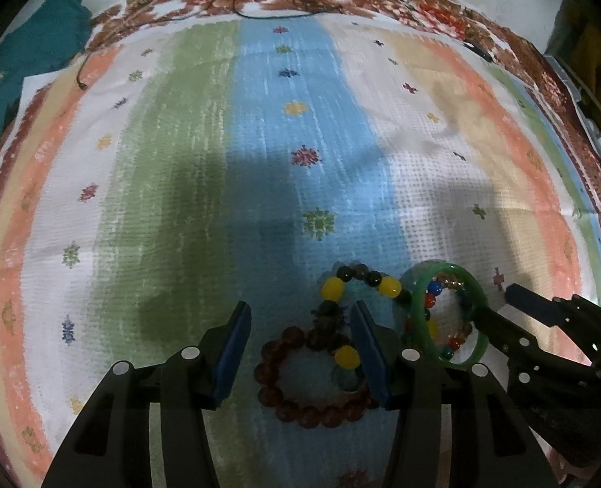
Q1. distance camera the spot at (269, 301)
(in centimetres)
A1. The camera is 13.4cm from the spot at (269, 301).

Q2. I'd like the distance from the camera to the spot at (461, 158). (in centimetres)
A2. That's 18.1cm.

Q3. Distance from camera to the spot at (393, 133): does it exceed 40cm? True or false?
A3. False.

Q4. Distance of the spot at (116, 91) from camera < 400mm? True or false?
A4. True.

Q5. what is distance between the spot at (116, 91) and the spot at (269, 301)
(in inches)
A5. approx 11.9in

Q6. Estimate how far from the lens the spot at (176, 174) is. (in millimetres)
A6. Estimated at 157mm.

